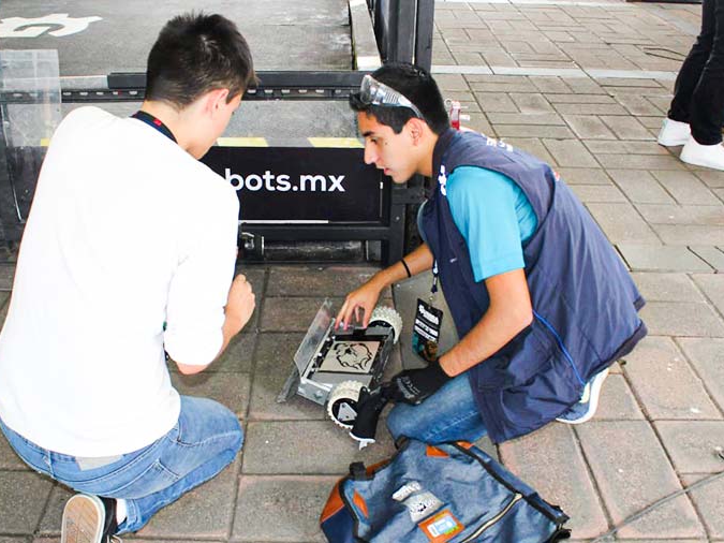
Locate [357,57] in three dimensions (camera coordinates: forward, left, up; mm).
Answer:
(4427, 24, 1165)

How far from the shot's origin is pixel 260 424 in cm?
312

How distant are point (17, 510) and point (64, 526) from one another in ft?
1.38

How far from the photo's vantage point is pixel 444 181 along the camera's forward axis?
250 centimetres

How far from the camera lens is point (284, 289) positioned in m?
4.04

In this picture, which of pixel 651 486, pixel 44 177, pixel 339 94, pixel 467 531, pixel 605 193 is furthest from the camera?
pixel 605 193

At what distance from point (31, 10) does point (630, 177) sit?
22.0ft

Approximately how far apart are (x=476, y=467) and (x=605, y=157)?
3633mm

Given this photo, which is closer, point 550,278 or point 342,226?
point 550,278

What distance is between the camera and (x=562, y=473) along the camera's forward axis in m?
2.92

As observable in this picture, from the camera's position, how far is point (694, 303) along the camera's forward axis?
398 cm

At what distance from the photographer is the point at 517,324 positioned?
2470 millimetres

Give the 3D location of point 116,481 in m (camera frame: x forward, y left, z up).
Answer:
(2.23, 0.68, -0.58)

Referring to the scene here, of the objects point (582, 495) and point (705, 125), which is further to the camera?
point (705, 125)

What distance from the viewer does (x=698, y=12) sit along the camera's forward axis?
1048 cm

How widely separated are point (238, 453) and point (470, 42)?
656cm

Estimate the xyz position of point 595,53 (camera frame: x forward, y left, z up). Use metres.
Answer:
(8.32, -2.37, 2.21)

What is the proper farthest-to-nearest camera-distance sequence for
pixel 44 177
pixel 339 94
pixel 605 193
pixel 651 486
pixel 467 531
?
pixel 605 193
pixel 339 94
pixel 651 486
pixel 467 531
pixel 44 177

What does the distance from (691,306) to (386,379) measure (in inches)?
62.8

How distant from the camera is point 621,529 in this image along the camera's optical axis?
2678 millimetres

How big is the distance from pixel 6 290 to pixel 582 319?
9.13 ft

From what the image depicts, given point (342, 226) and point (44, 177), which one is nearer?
point (44, 177)

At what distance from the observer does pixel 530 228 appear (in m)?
2.52
